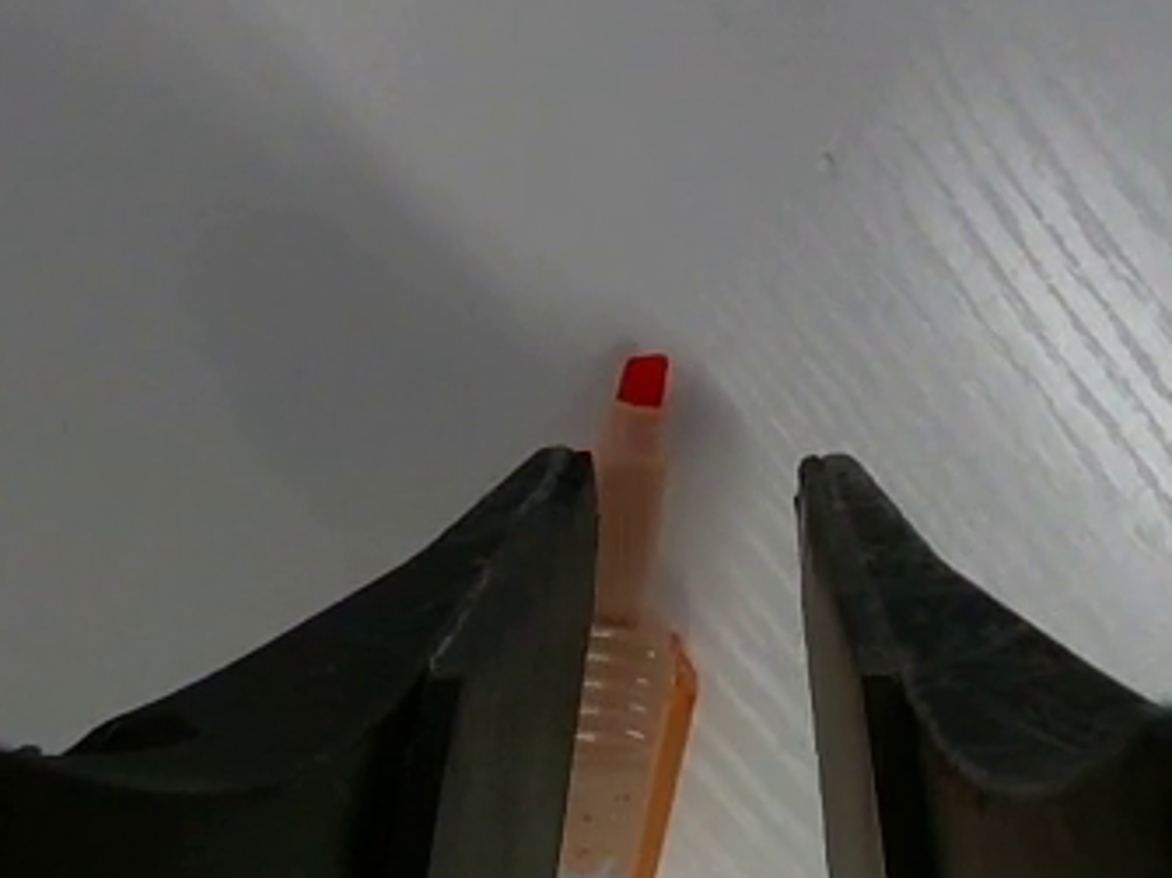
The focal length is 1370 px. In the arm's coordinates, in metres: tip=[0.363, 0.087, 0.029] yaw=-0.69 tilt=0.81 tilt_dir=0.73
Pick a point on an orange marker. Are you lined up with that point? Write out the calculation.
Orange marker: at (638, 708)
Going straight down, the gripper lands at: (678, 455)
Gap right in the image ≈ -0.006 m
Gap up in the image ≈ -0.029 m
Image right, in the arm's axes = (cos(yaw), sin(yaw)) = (cos(-0.69), sin(-0.69)) = (0.771, -0.637)
Image up, in the arm's axes = (-sin(yaw), cos(yaw)) = (0.637, 0.771)
Move = gap right * image right + gap up * image up = -0.006 * (0.771, -0.637) + (-0.029) * (0.637, 0.771) = (-0.023, -0.019) m
New position = tip + move = (0.363, 0.087) + (-0.023, -0.019) = (0.340, 0.068) m
Distance to move = sqrt((-0.023)^2 + (-0.019)^2) = 0.030 m
Lined up (within 0.02 m)? 0.030 >= 0.02, so no
